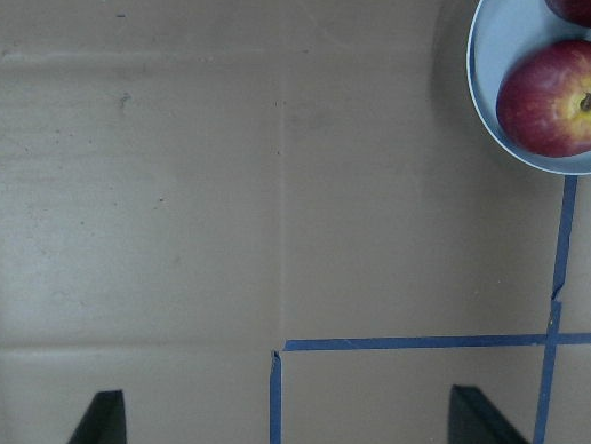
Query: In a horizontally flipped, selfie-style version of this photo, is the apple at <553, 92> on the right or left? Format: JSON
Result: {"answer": "left"}
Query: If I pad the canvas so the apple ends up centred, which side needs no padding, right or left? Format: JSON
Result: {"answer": "left"}
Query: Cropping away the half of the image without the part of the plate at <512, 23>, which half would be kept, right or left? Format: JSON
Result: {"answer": "right"}
